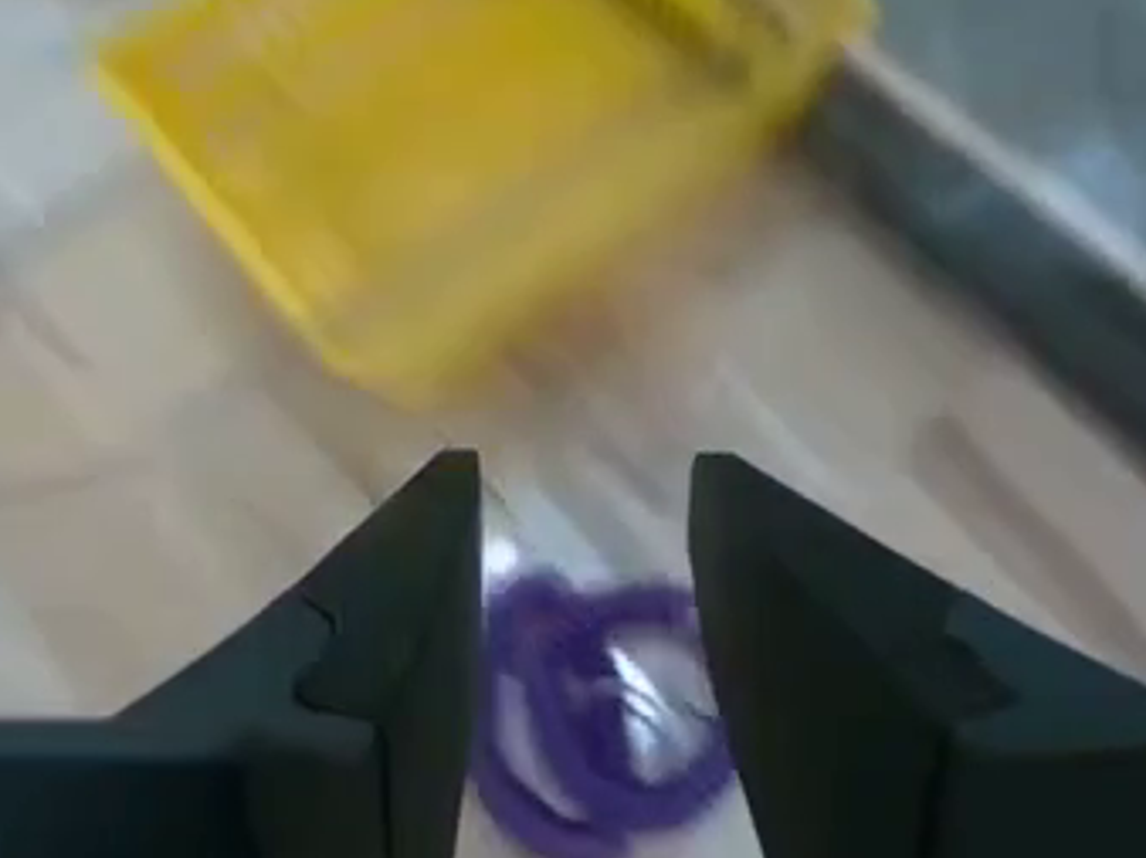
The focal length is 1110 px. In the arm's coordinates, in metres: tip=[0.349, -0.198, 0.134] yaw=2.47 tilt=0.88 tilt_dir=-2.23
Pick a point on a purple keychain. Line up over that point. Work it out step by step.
Purple keychain: pixel (561, 700)
Where the gripper would land: (548, 723)
Offset right in the picture ≈ 0.003 m
Offset up in the picture ≈ 0.005 m
Picture right, in the arm's axes = (cos(yaw), sin(yaw)) = (cos(2.47), sin(2.47)) = (-0.783, 0.622)
Picture up, in the arm's axes = (-sin(yaw), cos(yaw)) = (-0.622, -0.783)
Move = offset right * picture right + offset up * picture up = 0.003 * (-0.783, 0.622) + 0.005 * (-0.622, -0.783) = (-0.005, -0.002) m
Goal = tip + move = (0.349, -0.198) + (-0.005, -0.002) = (0.344, -0.200) m
Length of the move = sqrt((-0.005)^2 + (-0.002)^2) = 0.005 m
Lined up already (within 0.02 m)? 0.005 < 0.02, so yes
